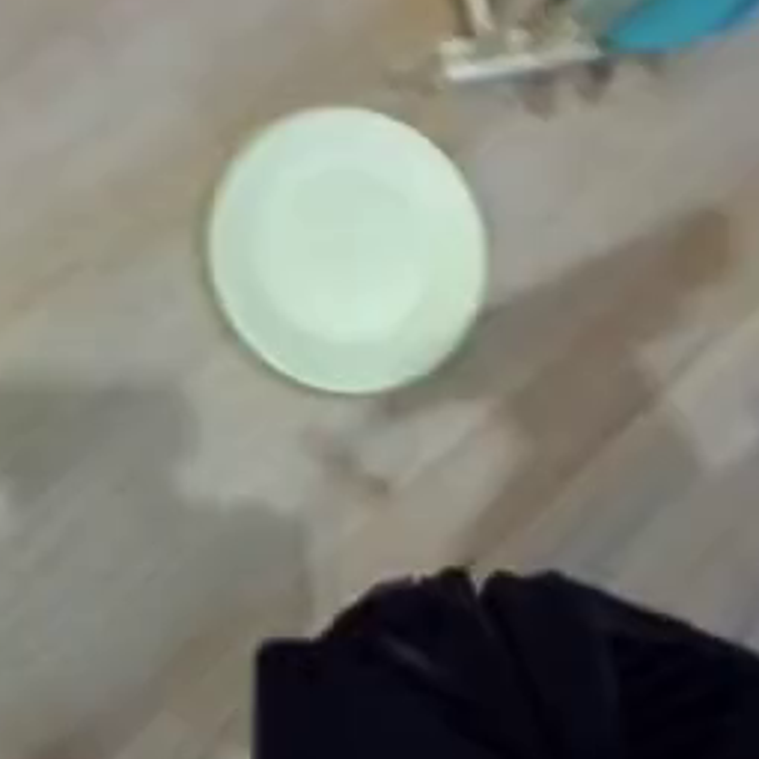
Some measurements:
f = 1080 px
Q: How wide is the cream plate at pixel (349, 245), for grasping purposes (mm)?
A: about 118 millimetres
Q: camera to the dish rack at pixel (513, 52) distance pls
In mm, please.
A: about 443 millimetres
Q: distance from camera to the cream plate at pixel (349, 245) (mm)?
A: about 436 millimetres
